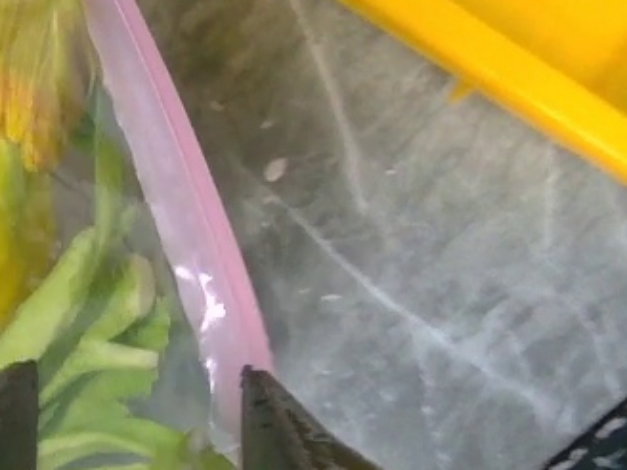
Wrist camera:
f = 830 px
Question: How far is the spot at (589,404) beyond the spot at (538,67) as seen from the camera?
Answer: about 2.6 in

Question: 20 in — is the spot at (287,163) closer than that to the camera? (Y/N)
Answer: Y

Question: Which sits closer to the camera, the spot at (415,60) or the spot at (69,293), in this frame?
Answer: the spot at (69,293)

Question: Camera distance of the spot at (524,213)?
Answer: about 11.3 in

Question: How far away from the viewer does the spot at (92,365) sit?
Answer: about 7.3 in

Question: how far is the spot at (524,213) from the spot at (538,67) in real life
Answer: about 2.9 in

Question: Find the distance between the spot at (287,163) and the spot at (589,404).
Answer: about 5.1 in

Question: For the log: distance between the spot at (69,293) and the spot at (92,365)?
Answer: about 0.7 in

